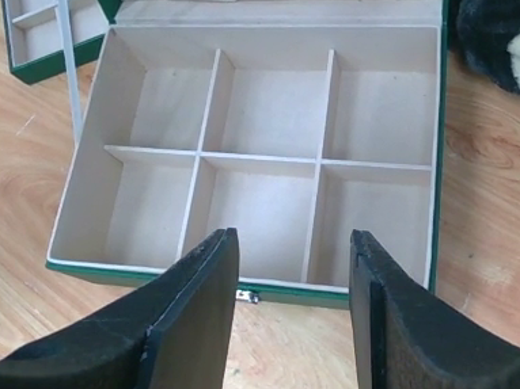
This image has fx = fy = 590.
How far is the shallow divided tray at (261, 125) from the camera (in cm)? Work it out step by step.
Actual span ≈ 23.2 cm
Edges: (77, 149), (435, 161)
Span in pixels = √((435 − 77)² + (161 − 149)²) = 358 px
Distance from the camera = focal length × actual span / span in pixels = 590 × 23.2 / 358 = 38.2 cm
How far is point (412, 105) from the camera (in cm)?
39.8
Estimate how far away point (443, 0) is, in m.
0.348
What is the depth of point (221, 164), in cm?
39.4
